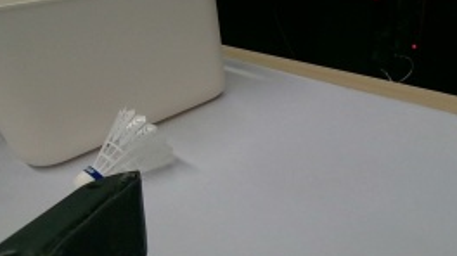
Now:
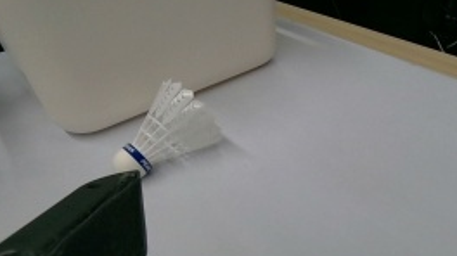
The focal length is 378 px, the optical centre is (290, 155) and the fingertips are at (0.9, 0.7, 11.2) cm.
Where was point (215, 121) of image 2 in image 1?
[167, 142]
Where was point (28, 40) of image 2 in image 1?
out of view
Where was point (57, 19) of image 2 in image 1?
[21, 62]
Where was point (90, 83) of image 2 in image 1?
[52, 118]
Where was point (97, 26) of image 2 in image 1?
[58, 67]
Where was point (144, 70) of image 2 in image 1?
[102, 104]
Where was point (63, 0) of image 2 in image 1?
[26, 46]
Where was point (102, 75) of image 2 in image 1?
[63, 110]
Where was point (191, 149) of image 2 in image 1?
[146, 169]
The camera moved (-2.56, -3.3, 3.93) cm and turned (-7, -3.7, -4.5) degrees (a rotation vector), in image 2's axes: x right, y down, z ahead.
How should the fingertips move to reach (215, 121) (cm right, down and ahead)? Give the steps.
Match in image 1: (167, 142)
Lens distortion: small
Corrected for the turn = (167, 142) rotated by (7, 3.7, 4.5) degrees = (195, 87)
Shift in y = 87 - 121 = -34 px
Pixels from centre = 87 - 155 = -68 px
Depth = (focal length * move down - pixels from centre * move ahead) / shift = (378 * (-3.3) - (-68) * 3.93) / (-34) = (-1247.4 - (-267.24)) / (-34) = -980.16 / (-34) = 28.8 cm
Right of the camera = (x - centre x) * depth / focal length = (215 - 290) * 28.8 / 378 = -5.7 cm
Down from the camera = (y - centre y) * depth / focal length = (121 - 155) * 28.8 / 378 = -2.6 cm
From the fingertips = (right, down, depth) - fingertips = (-5.7, -2.6, 28.8) - (0.9, 0.7, 11.2) = (-6.6, -3.3, 17.6) cm
Between the fingers? no
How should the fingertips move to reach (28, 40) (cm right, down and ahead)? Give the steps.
Match in image 1: out of view, so can't triangulate
Depth: about 26.9 cm
Right of the camera: about -18.9 cm
Down from the camera: about -8.3 cm
From the fingertips = (right, down, depth) - fingertips = (-18.9, -8.3, 26.9) - (0.9, 0.7, 11.2) = (-19.8, -9.0, 15.7) cm
Between the fingers? no
